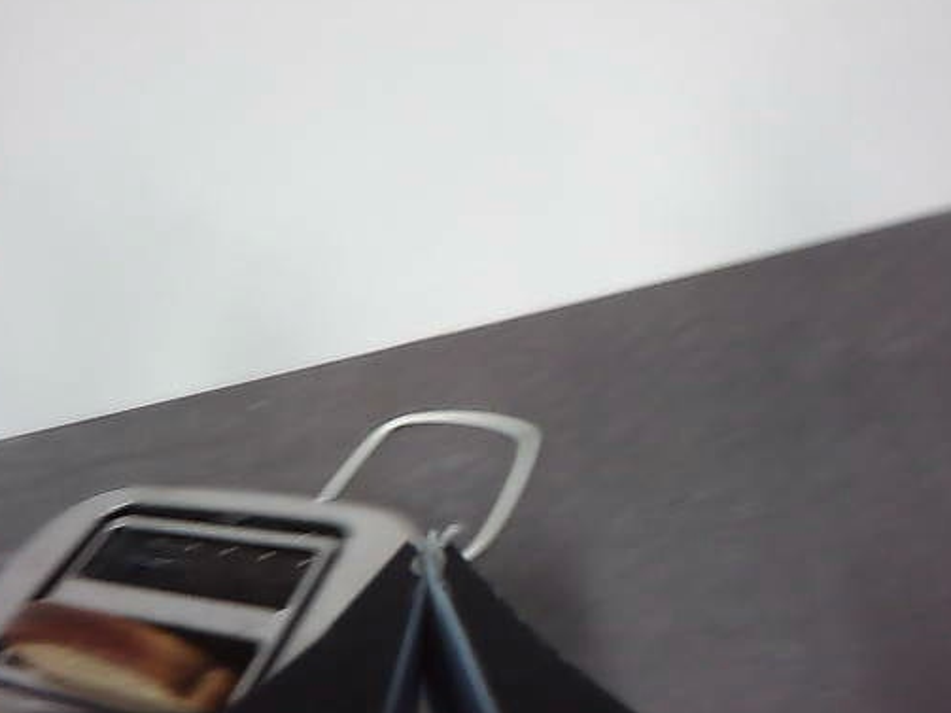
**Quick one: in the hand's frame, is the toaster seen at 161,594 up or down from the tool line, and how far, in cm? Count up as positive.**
-18

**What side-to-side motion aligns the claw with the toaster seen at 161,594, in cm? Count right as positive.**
-14

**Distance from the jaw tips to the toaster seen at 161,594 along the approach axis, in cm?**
25

